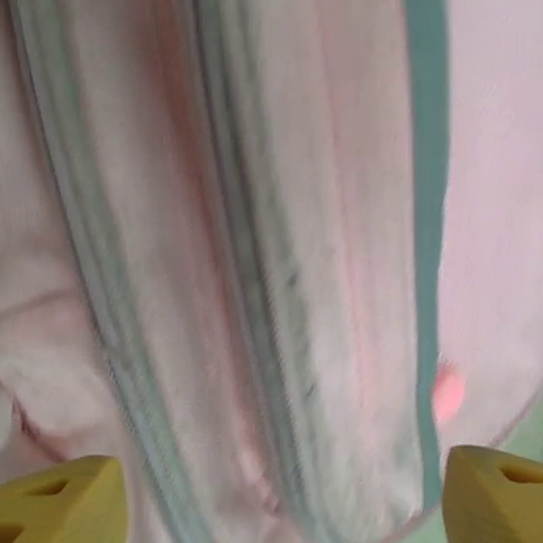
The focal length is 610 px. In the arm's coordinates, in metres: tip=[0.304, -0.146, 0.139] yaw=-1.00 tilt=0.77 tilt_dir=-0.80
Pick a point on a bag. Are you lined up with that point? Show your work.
Bag: at (146, 188)
Spot straight below the gripper: (127, 370)
Error right in the picture ~ 0.004 m
Error up in the picture ~ 0.038 m
Picture right, in the arm's axes = (cos(yaw), sin(yaw)) = (cos(-1.00), sin(-1.00)) = (0.540, -0.841)
Picture up, in the arm's axes = (-sin(yaw), cos(yaw)) = (0.841, 0.540)
Move = error right * picture right + error up * picture up = 0.004 * (0.540, -0.841) + 0.038 * (0.841, 0.540) = (0.034, 0.017) m
New position = tip + move = (0.304, -0.146) + (0.034, 0.017) = (0.338, -0.129) m
Distance to move = sqrt(0.034**2 + 0.017**2) = 0.038 m
Lined up (within 0.02 m)? 0.038 >= 0.02, so no
